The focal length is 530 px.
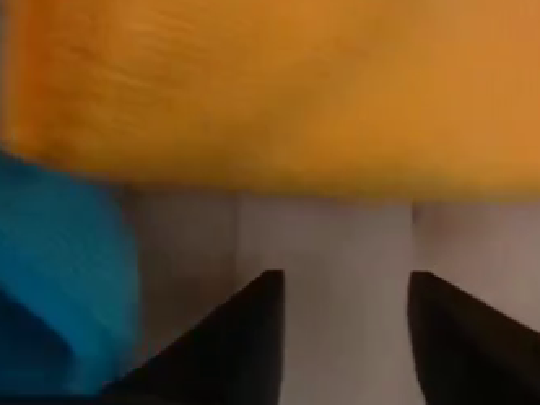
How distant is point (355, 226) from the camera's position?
119mm

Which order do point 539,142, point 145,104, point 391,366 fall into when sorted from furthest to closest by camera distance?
point 391,366
point 539,142
point 145,104

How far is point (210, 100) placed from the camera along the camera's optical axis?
0.067 metres

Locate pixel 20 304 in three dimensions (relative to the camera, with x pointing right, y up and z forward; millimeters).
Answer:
(-35, -14, 76)

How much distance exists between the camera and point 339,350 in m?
0.118

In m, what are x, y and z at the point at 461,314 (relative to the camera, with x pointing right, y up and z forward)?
(0.030, -0.018, 0.081)

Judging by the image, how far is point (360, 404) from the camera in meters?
0.121

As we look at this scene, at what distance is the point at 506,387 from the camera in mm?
64

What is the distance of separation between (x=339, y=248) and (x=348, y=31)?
0.180 feet

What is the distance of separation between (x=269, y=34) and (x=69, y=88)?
25 millimetres

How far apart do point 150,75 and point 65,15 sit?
11 mm

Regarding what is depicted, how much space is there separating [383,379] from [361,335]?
1.3 centimetres

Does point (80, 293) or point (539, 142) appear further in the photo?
point (539, 142)

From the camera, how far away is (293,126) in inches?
2.94

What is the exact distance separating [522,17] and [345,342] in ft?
0.250

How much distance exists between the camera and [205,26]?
64mm

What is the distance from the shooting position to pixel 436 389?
87 millimetres

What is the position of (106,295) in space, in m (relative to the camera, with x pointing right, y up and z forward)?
(-0.025, -0.014, 0.082)

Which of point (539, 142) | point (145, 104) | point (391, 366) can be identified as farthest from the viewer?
point (391, 366)

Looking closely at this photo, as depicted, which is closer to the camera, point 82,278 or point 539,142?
point 82,278

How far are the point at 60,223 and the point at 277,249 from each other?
0.153 feet

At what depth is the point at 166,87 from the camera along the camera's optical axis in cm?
6.4
